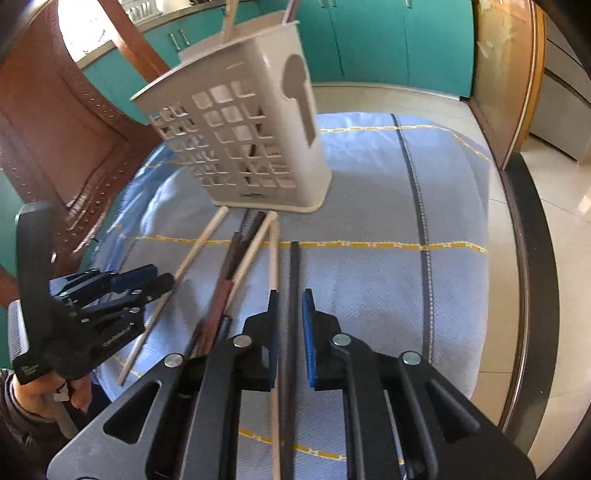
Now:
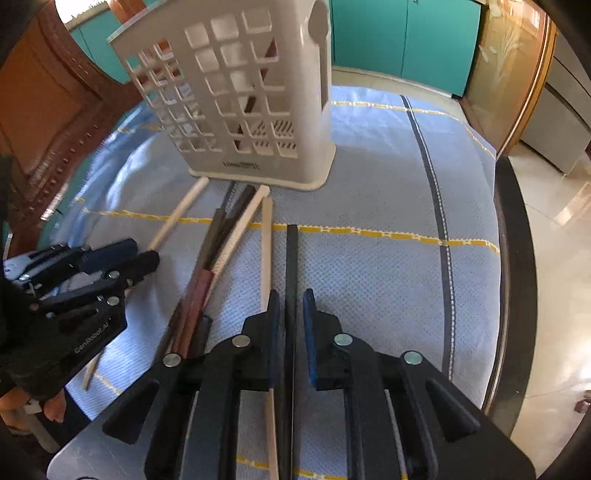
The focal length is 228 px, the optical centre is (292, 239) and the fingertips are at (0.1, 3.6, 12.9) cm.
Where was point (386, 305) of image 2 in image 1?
[375, 306]
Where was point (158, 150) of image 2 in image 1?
[183, 183]
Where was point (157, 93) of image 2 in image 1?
[178, 141]
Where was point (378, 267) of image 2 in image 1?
[366, 273]
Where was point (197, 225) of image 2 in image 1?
[220, 245]
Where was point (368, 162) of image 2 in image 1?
[361, 182]
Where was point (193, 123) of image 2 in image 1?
[210, 164]
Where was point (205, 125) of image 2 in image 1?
[219, 166]
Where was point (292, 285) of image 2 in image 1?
[294, 292]
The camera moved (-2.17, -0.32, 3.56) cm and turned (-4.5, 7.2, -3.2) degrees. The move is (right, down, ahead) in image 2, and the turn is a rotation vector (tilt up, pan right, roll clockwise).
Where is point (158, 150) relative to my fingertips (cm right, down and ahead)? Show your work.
Same point in image 1: (183, 183)
Lens distortion: too large to triangulate
Estimated depth ≈ 22.2 cm
Right of the camera ≈ -15.9 cm
Down from the camera ≈ -10.6 cm
Offset = (right, down, depth) − fingertips = (-15.9, -10.6, 22.2) − (0.1, 3.6, 12.9) = (-16.0, -14.2, 9.3) cm
Between the fingers? no
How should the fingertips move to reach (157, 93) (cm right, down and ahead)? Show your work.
Same point in image 1: (178, 141)
Lens distortion: too large to triangulate
Estimated depth ≈ 11.5 cm
Right of the camera ≈ -9.5 cm
Down from the camera ≈ -10.3 cm
Offset = (right, down, depth) − fingertips = (-9.5, -10.3, 11.5) − (0.1, 3.6, 12.9) = (-9.6, -13.9, -1.4) cm
Between the fingers? no
